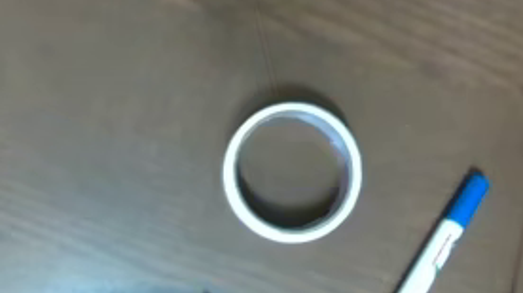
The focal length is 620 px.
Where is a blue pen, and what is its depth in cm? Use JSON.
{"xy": [429, 263], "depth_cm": 41.5}
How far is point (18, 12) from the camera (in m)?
0.422
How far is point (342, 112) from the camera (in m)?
0.439
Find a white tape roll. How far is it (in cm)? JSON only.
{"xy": [294, 110], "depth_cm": 42.1}
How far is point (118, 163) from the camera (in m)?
0.414
